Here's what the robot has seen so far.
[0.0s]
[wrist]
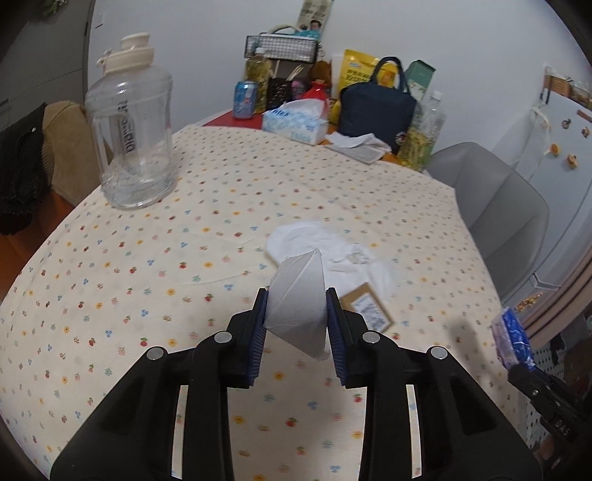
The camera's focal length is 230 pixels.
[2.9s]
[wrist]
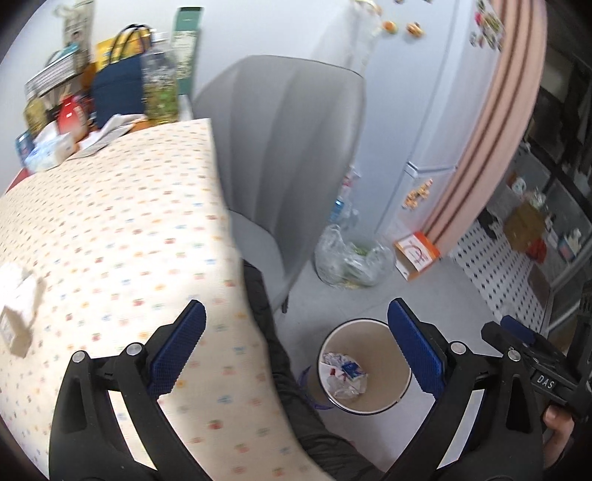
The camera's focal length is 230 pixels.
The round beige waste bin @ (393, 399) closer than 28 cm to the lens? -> nope
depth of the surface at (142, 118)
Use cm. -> 43.3 cm
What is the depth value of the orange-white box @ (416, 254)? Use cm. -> 113.5 cm
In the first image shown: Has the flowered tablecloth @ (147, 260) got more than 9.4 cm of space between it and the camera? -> yep
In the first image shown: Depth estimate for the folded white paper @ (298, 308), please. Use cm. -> 10.5 cm
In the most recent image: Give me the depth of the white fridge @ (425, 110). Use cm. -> 63.2 cm
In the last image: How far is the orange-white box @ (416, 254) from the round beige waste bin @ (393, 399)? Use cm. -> 89.9 cm
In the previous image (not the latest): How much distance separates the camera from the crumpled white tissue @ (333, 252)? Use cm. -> 23.5 cm
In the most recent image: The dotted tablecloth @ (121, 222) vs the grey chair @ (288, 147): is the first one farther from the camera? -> nope
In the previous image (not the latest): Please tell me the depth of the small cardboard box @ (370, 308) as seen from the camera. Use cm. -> 17.5 cm
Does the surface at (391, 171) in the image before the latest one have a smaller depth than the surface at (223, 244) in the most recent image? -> nope
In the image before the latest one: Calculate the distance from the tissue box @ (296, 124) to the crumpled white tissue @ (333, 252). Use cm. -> 35.5 cm
